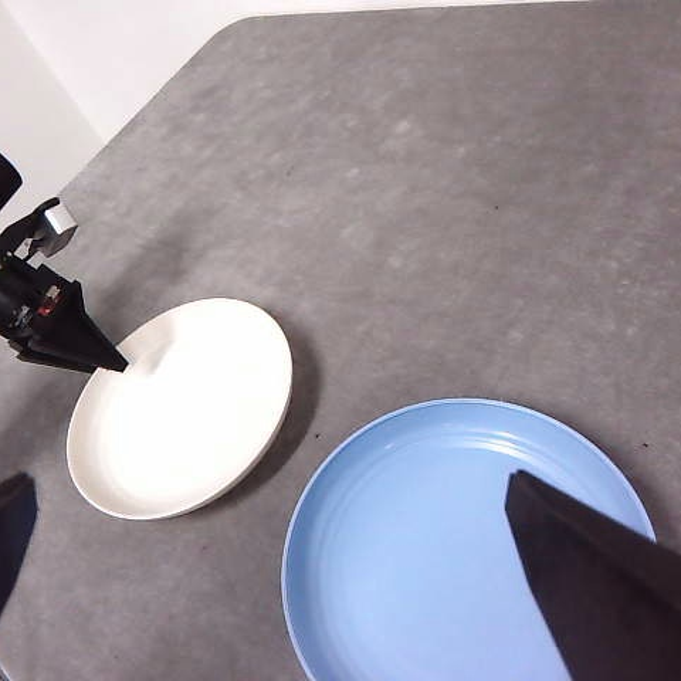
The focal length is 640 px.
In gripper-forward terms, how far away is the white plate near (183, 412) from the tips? 354 mm along the approach axis.
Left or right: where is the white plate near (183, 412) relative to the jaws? Left.
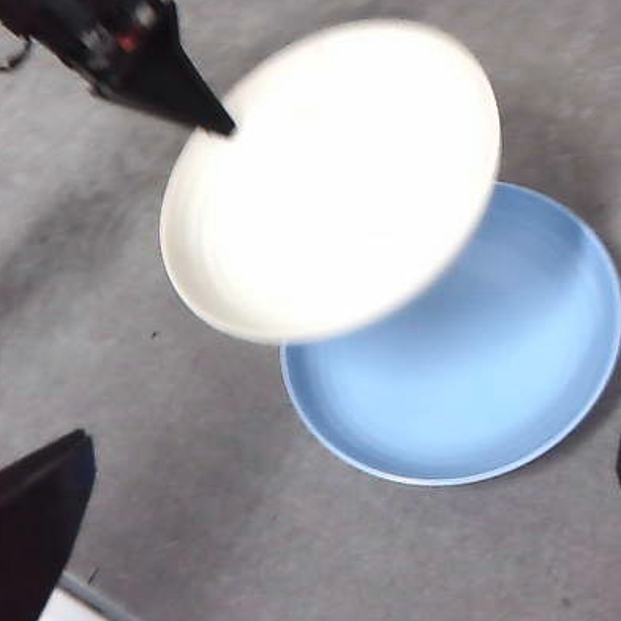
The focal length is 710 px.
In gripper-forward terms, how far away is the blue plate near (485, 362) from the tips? 268 mm along the approach axis.
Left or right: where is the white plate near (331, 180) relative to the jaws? Left.
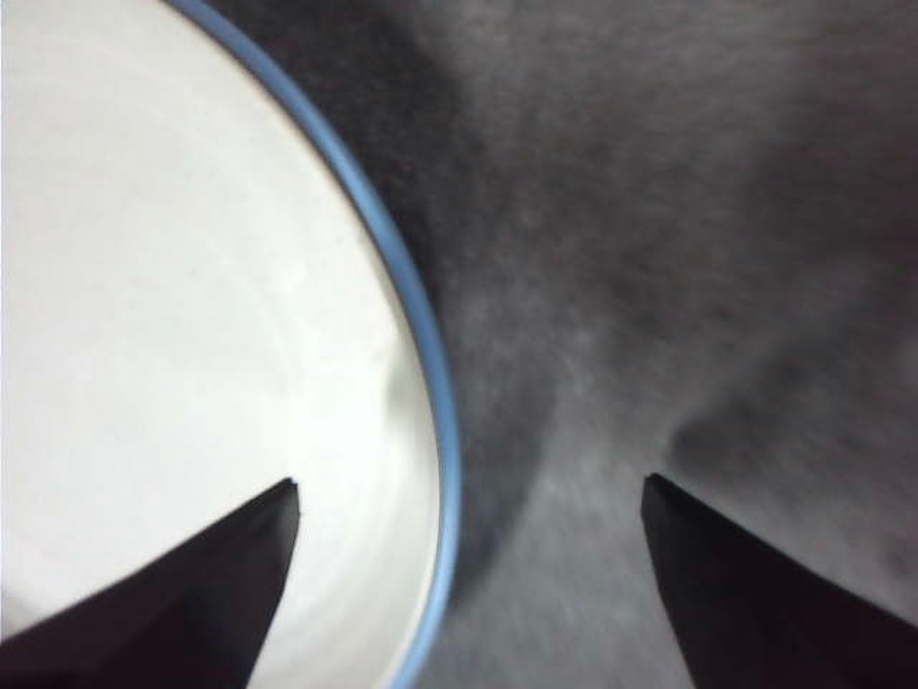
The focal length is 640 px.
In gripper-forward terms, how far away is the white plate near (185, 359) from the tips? 39 mm along the approach axis.
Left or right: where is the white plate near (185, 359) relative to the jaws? Left.
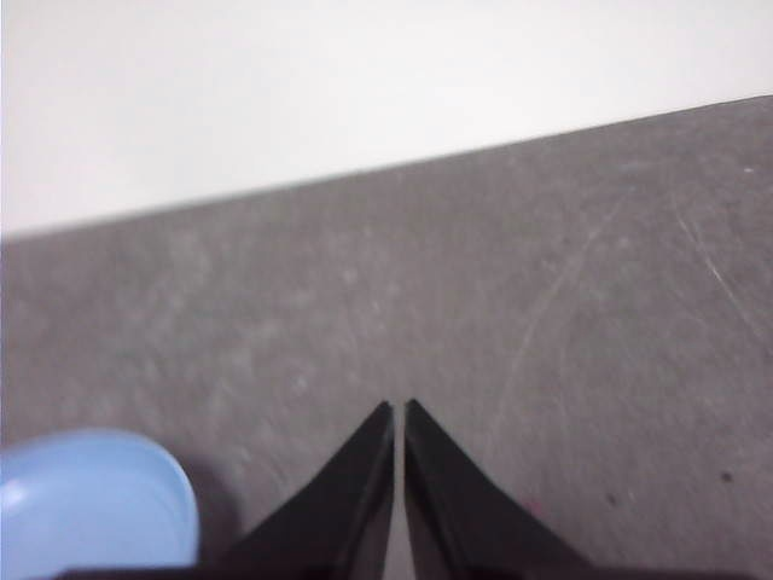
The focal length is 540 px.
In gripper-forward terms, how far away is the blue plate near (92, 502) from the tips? 131 mm along the approach axis.
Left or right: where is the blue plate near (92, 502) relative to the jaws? Left.
